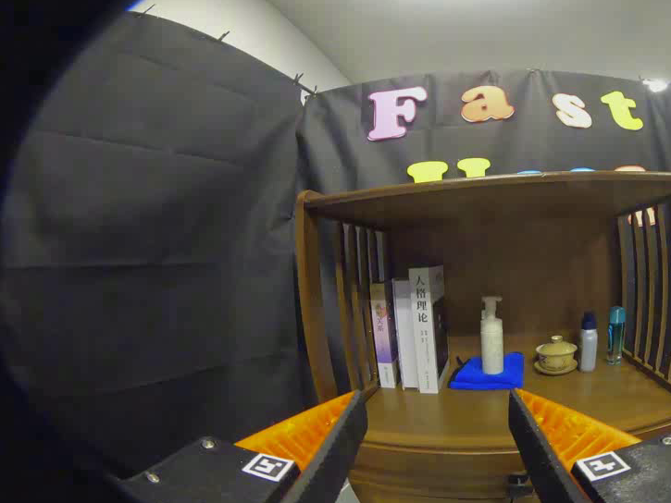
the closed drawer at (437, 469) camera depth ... 29 cm
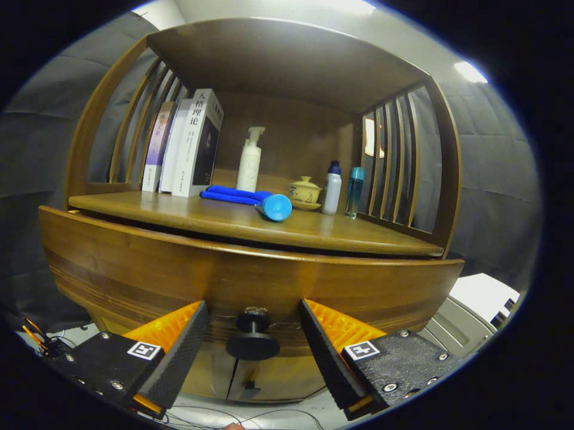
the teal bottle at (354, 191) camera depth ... 47 cm
